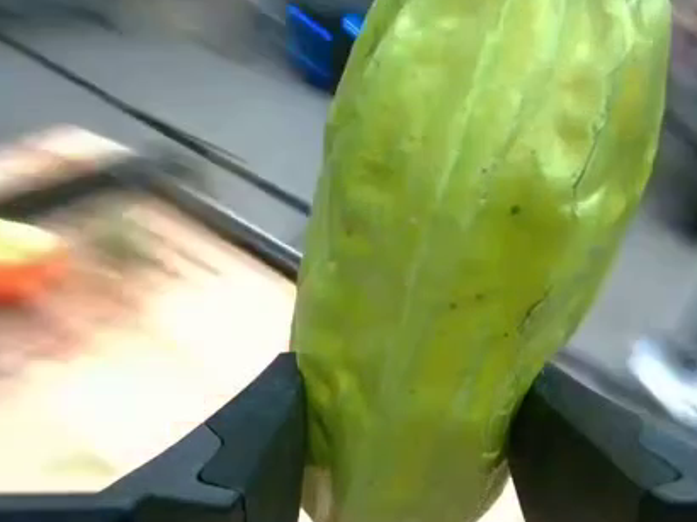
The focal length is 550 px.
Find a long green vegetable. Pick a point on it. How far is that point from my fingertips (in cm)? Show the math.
Where the fingertips would meet: pixel (418, 382), depth ≈ 10.9 cm
Long green vegetable: pixel (478, 259), depth ≈ 7.7 cm
Forward = object depth − fingertip depth = 7.7 − 10.9 = -3.2 cm
Right of the fingertips ≈ 0.5 cm
Down from the fingertips ≈ -2.3 cm
Distance = √(forward² + right² + down²) = √((-3.2)² + 0.5² + (-2.3)²) = 4.0 cm
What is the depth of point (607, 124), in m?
0.074
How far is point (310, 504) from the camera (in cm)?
10.0
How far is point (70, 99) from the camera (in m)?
2.756
